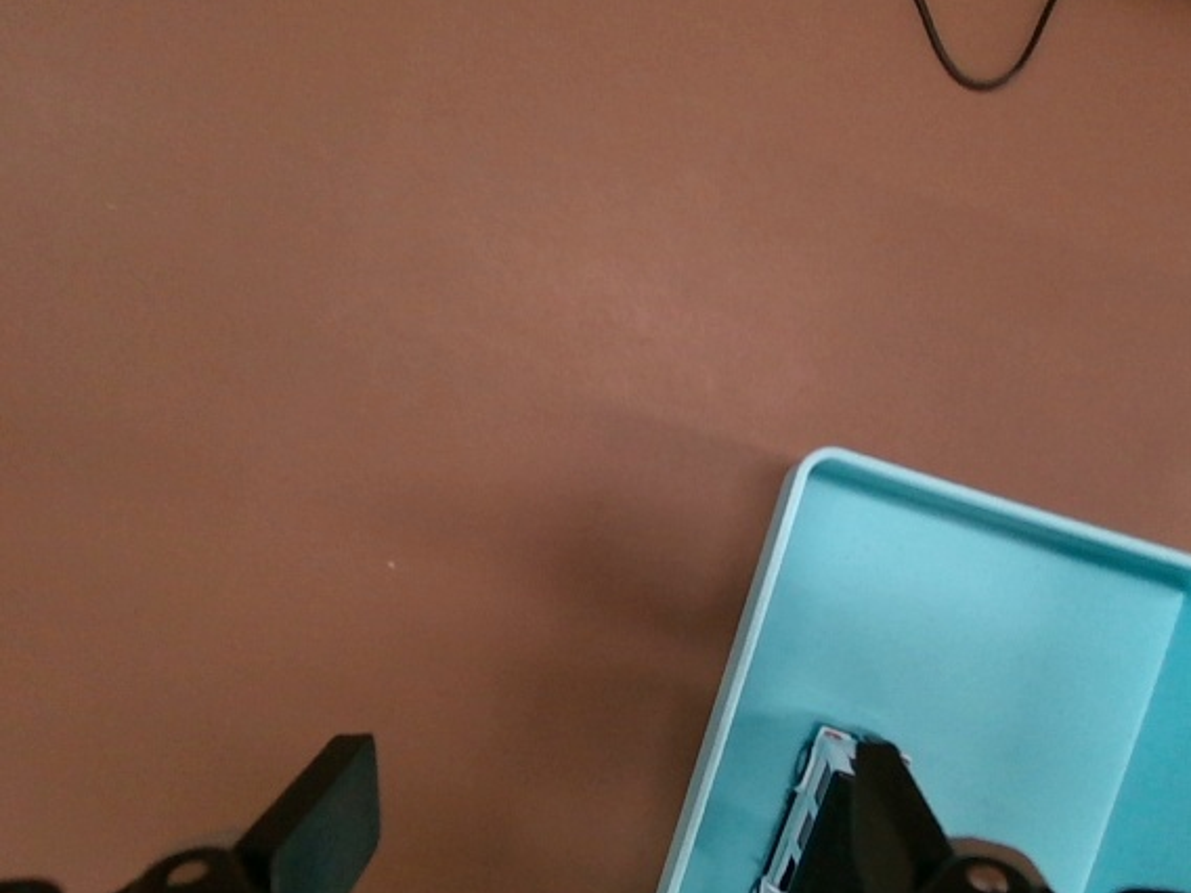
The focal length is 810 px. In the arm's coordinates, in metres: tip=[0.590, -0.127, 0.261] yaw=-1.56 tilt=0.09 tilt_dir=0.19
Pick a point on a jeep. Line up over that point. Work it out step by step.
Jeep: pixel (802, 843)
Where the gripper would land: (659, 564)
Offset right in the picture ≈ 0.069 m
Offset up in the picture ≈ -0.129 m
Picture right, in the arm's axes = (cos(yaw), sin(yaw)) = (cos(-1.56), sin(-1.56)) = (0.011, -1.000)
Picture up, in the arm's axes = (-sin(yaw), cos(yaw)) = (1.000, 0.011)
Move = offset right · picture right + offset up · picture up = 0.069 · (0.011, -1.000) + (-0.129) · (1.000, 0.011) = (-0.128, -0.070) m
New position = tip + move = (0.590, -0.127) + (-0.128, -0.070) = (0.462, -0.197) m
Length of the move = √((-0.128)² + (-0.070)²) = 0.146 m
Already lined up (within 0.02 m)? 0.146 ≥ 0.02, so no
